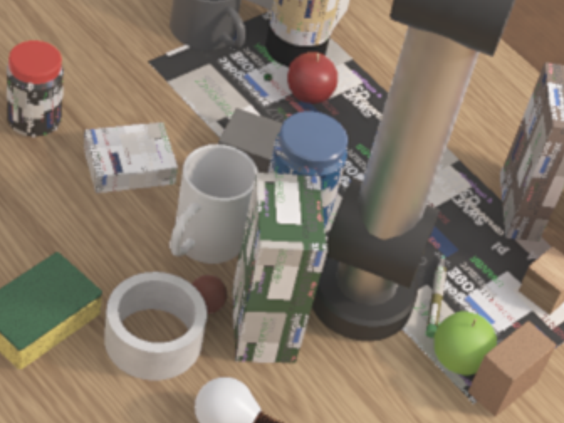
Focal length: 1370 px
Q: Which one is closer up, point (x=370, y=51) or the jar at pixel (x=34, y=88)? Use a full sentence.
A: The nearer to the camera, of point (x=370, y=51) and the jar at pixel (x=34, y=88), is the jar at pixel (x=34, y=88).
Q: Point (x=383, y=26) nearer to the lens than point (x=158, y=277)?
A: nope
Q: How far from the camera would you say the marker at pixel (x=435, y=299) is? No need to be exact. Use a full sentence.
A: Seen from the camera, the marker at pixel (x=435, y=299) lies at a depth of 1.4 meters.
